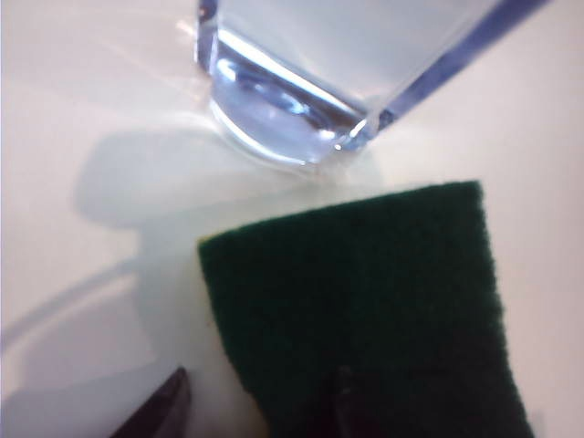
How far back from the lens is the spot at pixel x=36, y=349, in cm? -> 9.3 centimeters
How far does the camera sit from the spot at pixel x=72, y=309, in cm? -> 9.6 centimeters
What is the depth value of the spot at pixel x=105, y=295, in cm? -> 9.8 centimeters
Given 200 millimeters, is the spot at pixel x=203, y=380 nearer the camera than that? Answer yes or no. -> yes
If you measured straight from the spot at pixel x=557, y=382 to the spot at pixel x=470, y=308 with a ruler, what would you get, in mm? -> 42 millimeters
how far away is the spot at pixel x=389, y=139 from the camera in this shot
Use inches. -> 4.9 inches
